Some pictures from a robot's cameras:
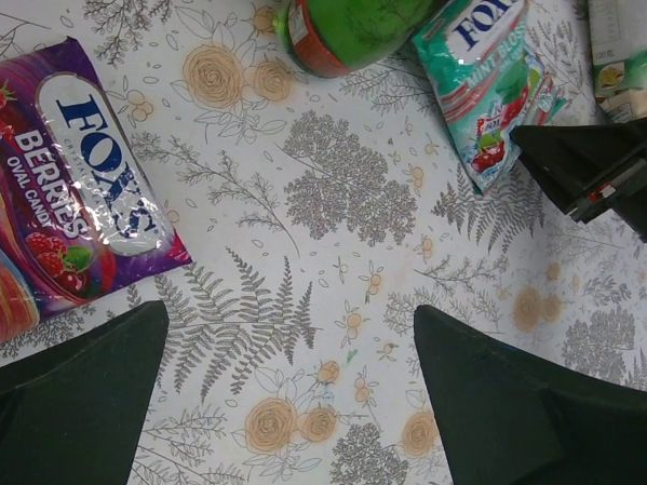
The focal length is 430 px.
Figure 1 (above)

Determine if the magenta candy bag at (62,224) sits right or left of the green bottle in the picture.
left
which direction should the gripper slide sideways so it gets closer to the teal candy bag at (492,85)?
right
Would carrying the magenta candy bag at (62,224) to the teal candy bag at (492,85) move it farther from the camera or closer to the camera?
farther
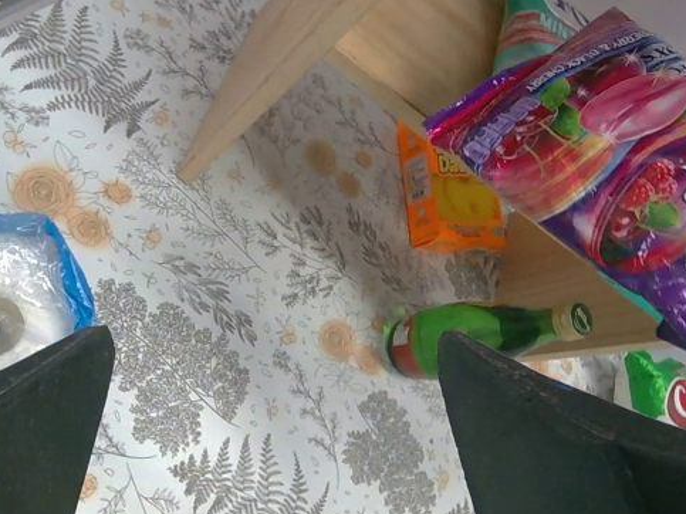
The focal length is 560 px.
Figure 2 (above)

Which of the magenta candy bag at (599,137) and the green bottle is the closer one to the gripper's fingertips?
the magenta candy bag
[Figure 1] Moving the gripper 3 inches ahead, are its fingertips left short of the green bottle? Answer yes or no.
yes
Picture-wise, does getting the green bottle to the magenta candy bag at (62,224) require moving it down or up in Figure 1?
down
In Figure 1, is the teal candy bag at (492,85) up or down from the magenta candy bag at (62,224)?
up
